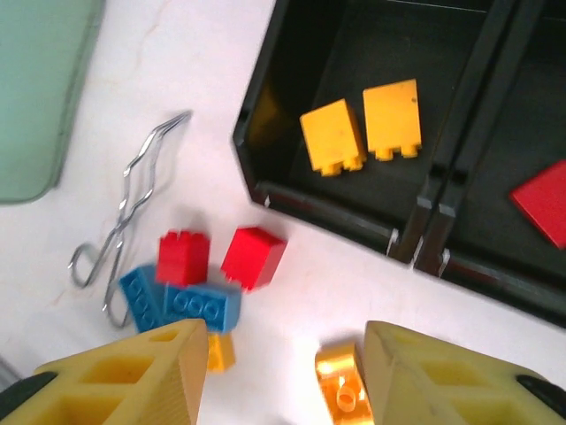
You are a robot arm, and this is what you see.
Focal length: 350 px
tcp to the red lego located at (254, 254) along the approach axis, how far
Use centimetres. 14.8 cm.
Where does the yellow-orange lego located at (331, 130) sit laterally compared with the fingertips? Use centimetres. Right: 3.0 cm.
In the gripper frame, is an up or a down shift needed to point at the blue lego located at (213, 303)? Down.
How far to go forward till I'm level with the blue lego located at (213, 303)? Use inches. 6.0 in.
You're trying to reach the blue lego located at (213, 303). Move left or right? Left.
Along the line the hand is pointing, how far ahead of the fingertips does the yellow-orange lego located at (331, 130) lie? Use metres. 0.163 m.
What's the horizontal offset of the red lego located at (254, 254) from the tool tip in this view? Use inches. Left: 0.9 in.
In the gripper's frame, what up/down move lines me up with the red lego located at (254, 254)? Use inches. Down: 2.8 in.
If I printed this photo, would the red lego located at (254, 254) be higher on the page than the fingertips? Yes.
